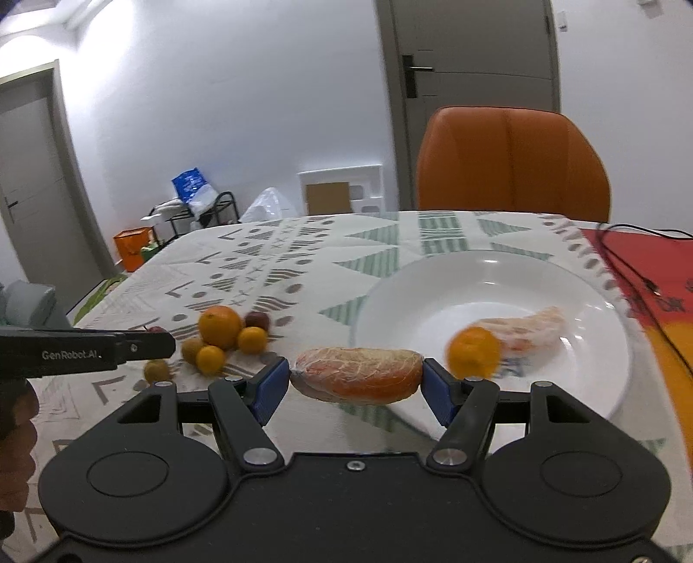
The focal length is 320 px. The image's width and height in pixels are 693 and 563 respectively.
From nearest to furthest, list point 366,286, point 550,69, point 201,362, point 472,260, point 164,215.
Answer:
point 201,362 → point 472,260 → point 366,286 → point 550,69 → point 164,215

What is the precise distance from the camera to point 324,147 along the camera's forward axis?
63.95 inches

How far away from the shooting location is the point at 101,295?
78.94 inches

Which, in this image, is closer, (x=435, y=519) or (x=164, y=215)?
(x=435, y=519)

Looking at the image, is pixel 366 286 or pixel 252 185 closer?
pixel 366 286

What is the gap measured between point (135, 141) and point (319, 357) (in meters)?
2.487

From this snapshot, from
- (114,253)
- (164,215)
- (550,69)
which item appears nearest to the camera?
(550,69)

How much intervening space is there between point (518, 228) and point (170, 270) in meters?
0.520

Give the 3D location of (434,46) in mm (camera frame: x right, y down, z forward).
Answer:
(379, -1165, 1216)

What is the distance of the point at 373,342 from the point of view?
0.225 m

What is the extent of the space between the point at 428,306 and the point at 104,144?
9.122 ft

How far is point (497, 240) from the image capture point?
37.7 cm

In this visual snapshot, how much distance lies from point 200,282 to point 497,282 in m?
0.352

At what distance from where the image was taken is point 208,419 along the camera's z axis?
8.2 cm

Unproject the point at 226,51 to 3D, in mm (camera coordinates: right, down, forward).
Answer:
(-731, -1330, 1362)

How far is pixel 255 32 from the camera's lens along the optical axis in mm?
1287

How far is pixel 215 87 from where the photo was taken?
149.5 cm

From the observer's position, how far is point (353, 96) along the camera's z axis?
1447mm

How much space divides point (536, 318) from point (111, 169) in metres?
2.828

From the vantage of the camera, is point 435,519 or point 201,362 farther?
point 201,362

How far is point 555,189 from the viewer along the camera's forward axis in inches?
24.97

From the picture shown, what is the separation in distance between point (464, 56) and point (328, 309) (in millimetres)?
1559

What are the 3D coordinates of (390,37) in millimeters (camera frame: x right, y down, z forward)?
(169, -1219, 1229)
